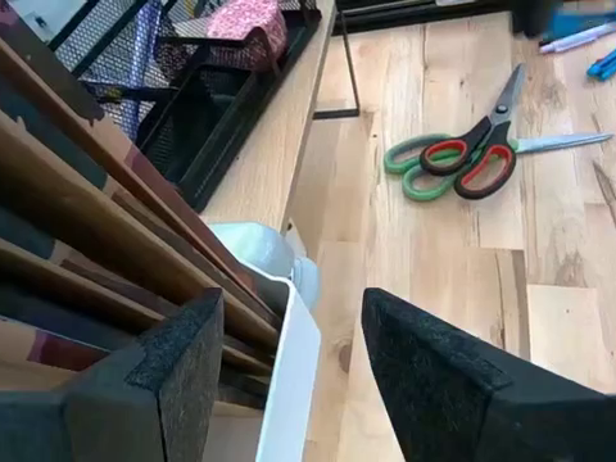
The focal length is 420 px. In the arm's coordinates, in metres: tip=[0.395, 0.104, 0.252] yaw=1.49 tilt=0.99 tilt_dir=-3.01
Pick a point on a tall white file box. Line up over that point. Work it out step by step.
Tall white file box: at (294, 335)
Going straight down, the gripper lands at: (381, 444)
Gap right in the picture: about -0.015 m
Gap up in the picture: about 0.017 m
Picture right, in the arm's axes = (cos(yaw), sin(yaw)) = (cos(1.49), sin(1.49)) = (0.081, 0.997)
Picture up, in the arm's axes = (-sin(yaw), cos(yaw)) = (-0.997, 0.081)
Move = gap right * picture right + gap up * picture up = -0.015 * (0.081, 0.997) + 0.017 * (-0.997, 0.081) = (-0.018, -0.014) m
Goal = tip + move = (0.395, 0.104) + (-0.018, -0.014) = (0.377, 0.090) m
Length of the move = sqrt((-0.018)^2 + (-0.014)^2) = 0.023 m
Lined up to begin with (within 0.02 m)? 0.023 >= 0.02, so no
